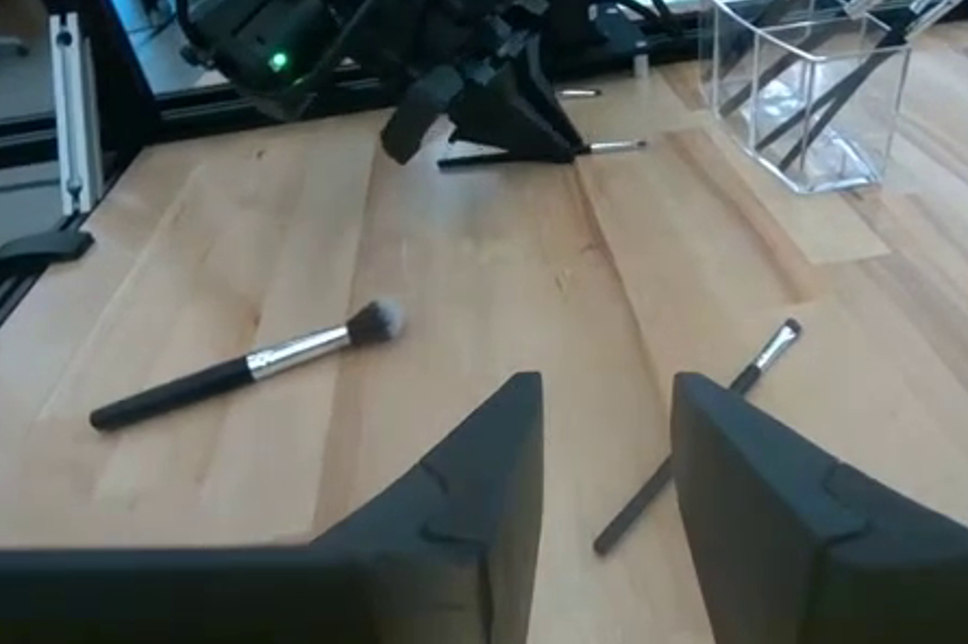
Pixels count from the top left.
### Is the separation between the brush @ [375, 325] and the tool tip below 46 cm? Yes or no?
yes

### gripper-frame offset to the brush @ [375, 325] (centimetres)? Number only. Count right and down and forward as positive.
[-9.1, 7.9, 20.8]

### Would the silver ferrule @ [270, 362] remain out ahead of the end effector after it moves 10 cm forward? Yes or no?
yes

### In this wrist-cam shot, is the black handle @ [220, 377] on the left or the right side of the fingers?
left

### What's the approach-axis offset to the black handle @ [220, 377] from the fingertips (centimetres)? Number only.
18.3

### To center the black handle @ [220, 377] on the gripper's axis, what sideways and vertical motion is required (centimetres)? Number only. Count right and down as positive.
[-15.6, 9.3]

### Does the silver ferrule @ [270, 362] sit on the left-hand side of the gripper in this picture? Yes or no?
yes

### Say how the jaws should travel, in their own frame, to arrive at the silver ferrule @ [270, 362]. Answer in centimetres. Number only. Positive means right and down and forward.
[-13.6, 9.0, 19.2]

